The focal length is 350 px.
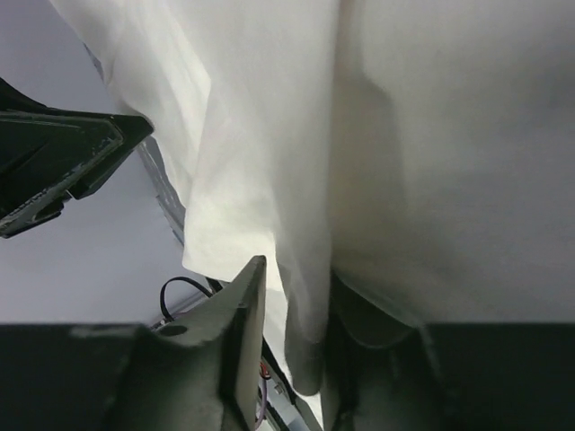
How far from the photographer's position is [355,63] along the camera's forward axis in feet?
0.235

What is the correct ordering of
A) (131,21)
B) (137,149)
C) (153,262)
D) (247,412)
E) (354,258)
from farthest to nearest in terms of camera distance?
(153,262) → (137,149) → (131,21) → (354,258) → (247,412)

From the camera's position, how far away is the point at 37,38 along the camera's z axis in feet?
1.346

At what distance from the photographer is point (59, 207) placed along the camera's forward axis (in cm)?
23.6

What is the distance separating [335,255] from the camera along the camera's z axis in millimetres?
124

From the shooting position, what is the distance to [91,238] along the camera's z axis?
592mm

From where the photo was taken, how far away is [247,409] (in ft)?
0.306

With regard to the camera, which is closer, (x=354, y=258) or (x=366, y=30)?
(x=366, y=30)

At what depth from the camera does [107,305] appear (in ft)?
2.225

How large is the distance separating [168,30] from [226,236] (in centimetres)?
9.8

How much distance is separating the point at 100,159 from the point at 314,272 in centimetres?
14.8

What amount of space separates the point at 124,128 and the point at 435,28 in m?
0.218

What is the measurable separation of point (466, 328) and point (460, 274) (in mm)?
47

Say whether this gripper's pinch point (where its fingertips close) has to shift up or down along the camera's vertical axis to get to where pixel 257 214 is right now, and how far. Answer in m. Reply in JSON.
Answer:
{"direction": "up", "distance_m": 0.022}

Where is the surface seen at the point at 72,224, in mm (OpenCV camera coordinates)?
(-352, 9, 560)

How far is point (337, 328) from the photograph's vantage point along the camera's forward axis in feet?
0.252

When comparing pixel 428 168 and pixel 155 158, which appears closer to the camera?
pixel 428 168

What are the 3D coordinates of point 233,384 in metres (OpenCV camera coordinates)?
(-0.012, 0.033, 0.070)

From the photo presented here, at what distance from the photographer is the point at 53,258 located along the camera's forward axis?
570 mm

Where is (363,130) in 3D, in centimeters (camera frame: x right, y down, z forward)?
(1.7, -2.0, 8.0)

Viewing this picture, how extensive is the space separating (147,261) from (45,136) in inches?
21.17

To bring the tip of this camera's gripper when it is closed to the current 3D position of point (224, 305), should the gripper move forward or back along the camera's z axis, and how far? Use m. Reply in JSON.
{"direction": "back", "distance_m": 0.057}

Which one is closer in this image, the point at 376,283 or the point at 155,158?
the point at 376,283

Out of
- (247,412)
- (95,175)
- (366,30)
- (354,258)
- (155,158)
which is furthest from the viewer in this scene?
(155,158)

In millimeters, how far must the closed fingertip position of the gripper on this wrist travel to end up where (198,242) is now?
68

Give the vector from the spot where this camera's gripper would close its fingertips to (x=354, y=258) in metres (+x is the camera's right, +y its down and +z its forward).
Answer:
(0.022, -0.007, -0.036)
